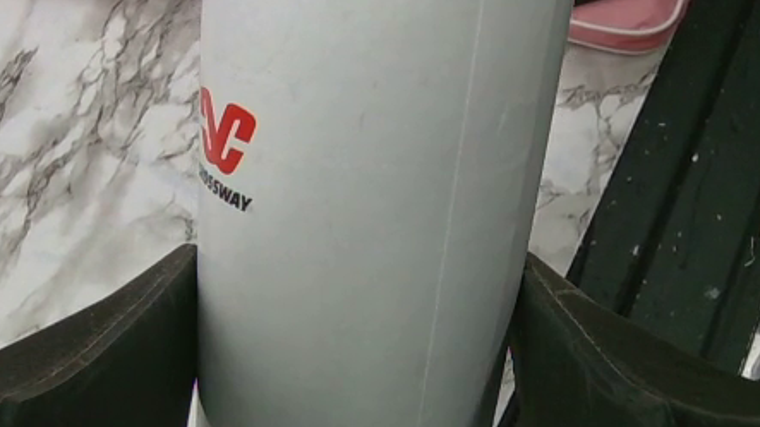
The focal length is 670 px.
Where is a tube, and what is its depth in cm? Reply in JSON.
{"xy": [369, 69], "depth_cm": 9.2}
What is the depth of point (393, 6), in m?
0.088
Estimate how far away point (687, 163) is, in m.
0.384
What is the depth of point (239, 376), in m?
0.114
